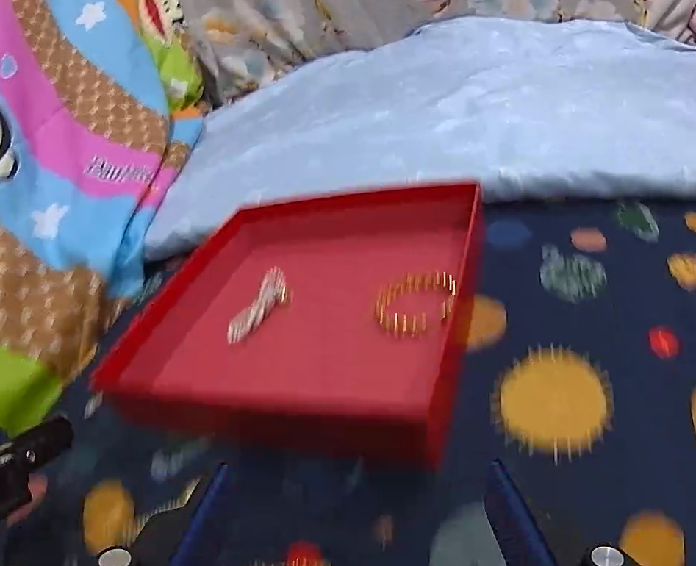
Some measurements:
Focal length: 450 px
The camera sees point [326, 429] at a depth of 8.5 inches.
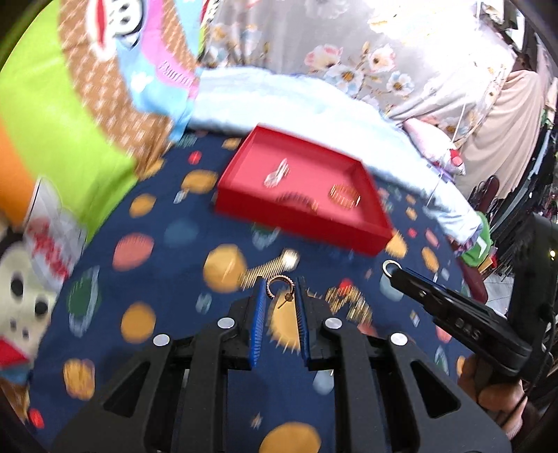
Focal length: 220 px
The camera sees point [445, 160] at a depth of 34.7 inches.
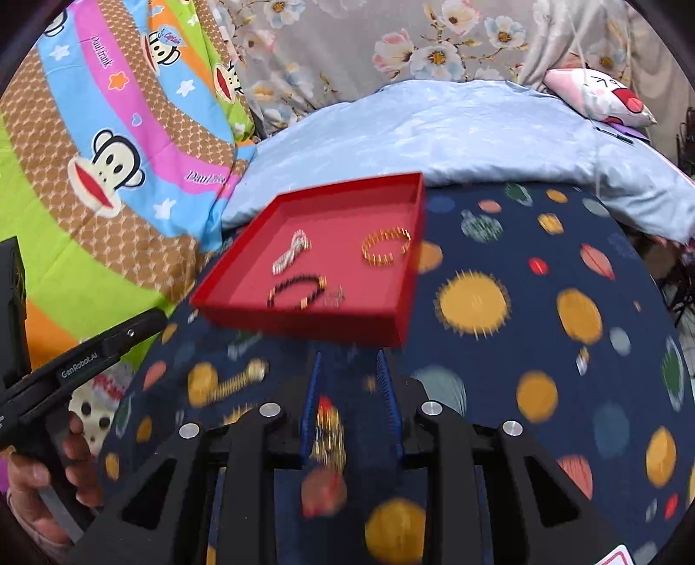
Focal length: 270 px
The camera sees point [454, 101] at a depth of 26.4 inches.
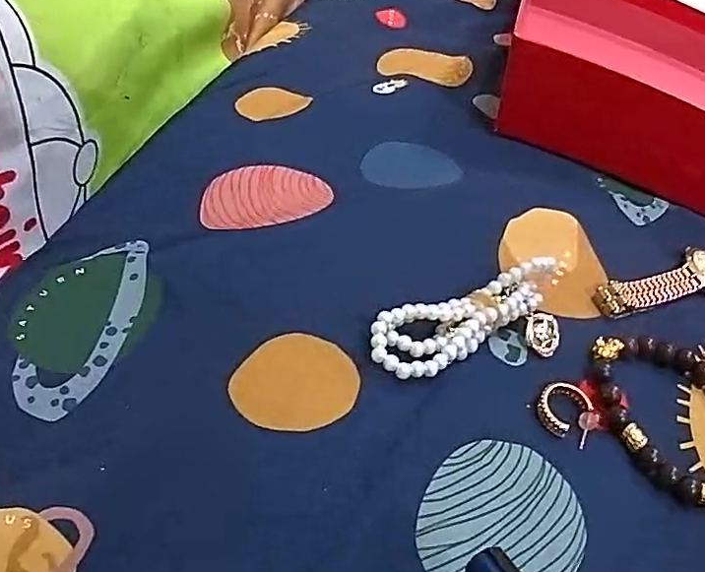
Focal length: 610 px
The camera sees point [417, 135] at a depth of 10.3 inches.
